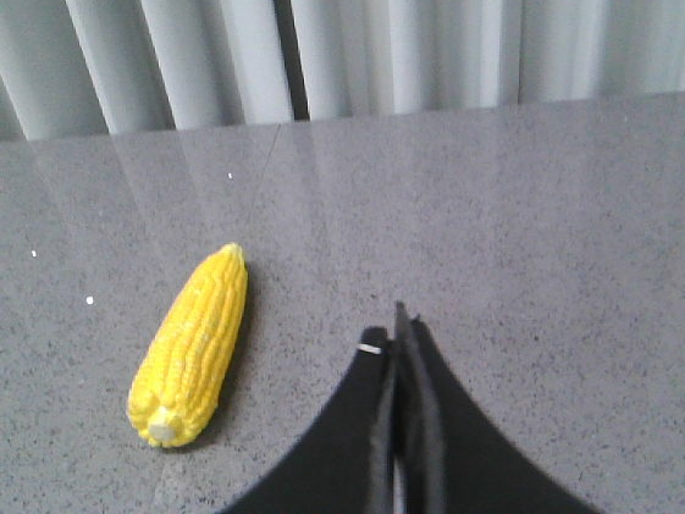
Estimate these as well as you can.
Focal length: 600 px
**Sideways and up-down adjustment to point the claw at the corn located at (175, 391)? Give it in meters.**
0.126 m to the left, then 0.150 m down.

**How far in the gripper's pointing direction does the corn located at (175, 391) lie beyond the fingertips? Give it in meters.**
0.189 m.

